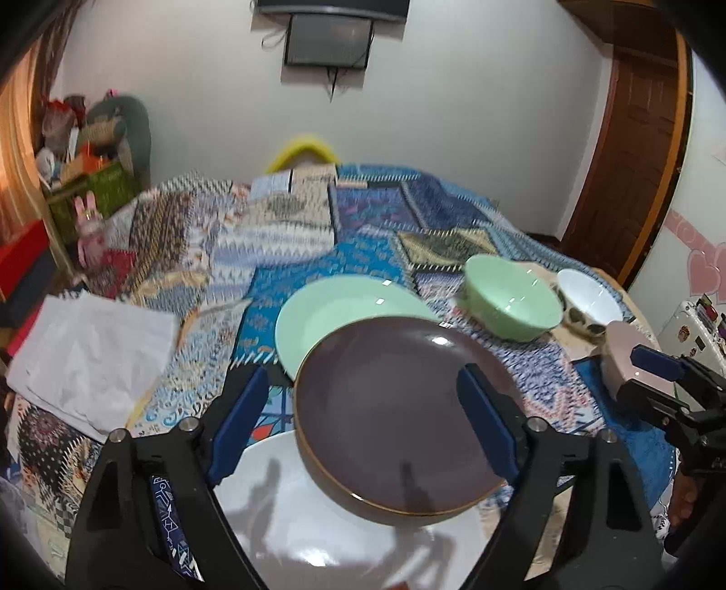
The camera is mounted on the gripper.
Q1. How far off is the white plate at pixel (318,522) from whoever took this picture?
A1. about 5.5 inches

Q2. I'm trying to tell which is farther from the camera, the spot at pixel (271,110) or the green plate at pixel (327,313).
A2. the spot at pixel (271,110)

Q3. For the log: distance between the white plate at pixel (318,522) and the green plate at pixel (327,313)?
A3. about 8.7 inches

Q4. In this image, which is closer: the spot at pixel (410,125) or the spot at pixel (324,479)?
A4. the spot at pixel (324,479)

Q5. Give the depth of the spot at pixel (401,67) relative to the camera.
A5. about 42.9 inches

